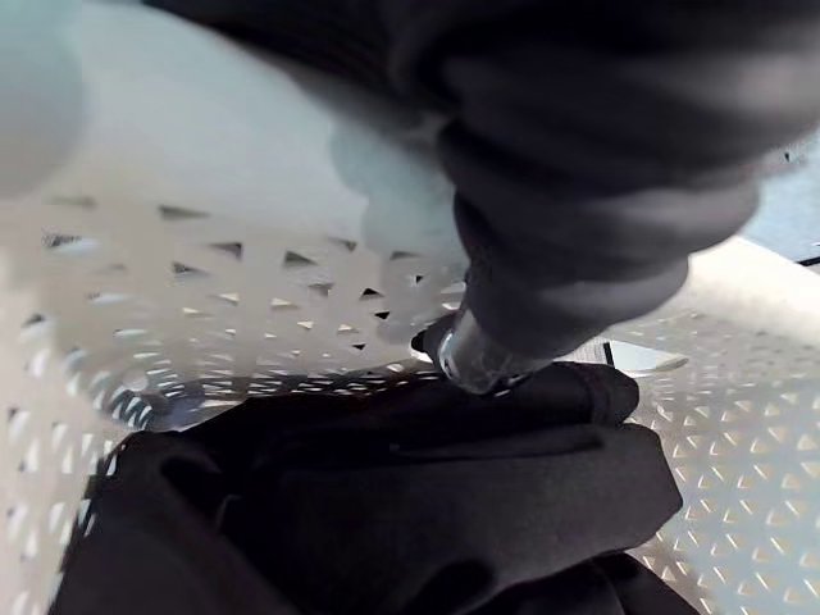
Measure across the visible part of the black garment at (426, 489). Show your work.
Actual size ≈ 22.0 cm
Endpoints: (91, 489), (678, 489)
Apparent size = 678 - 91 = 587 px
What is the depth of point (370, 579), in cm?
10.7
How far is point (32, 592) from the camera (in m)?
0.094
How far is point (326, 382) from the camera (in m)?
0.165
